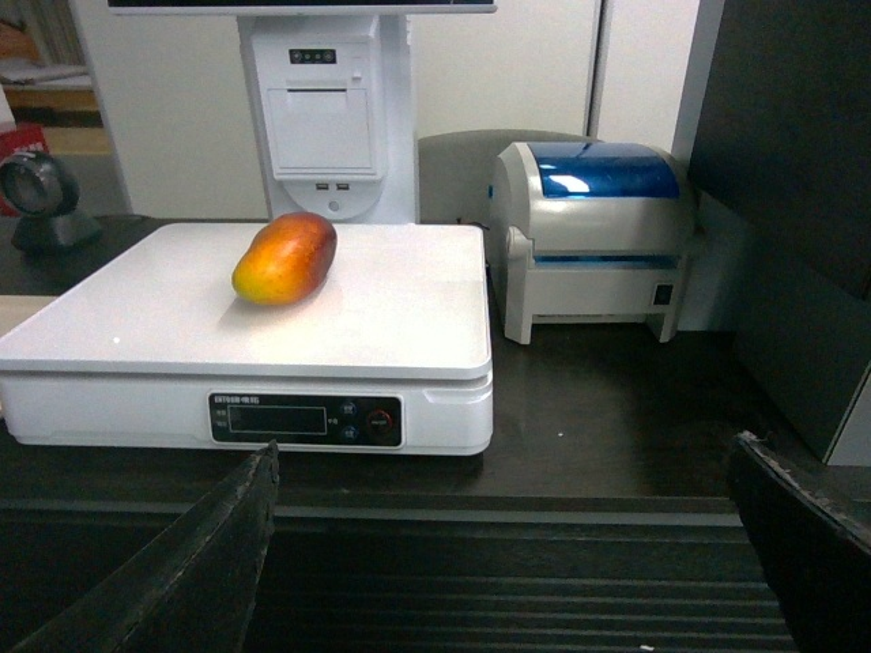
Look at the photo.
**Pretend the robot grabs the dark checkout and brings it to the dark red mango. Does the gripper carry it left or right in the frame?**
Left

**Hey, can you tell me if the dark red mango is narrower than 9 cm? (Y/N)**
Y

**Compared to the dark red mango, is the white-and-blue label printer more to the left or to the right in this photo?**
Right

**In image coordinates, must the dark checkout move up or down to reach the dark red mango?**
Up

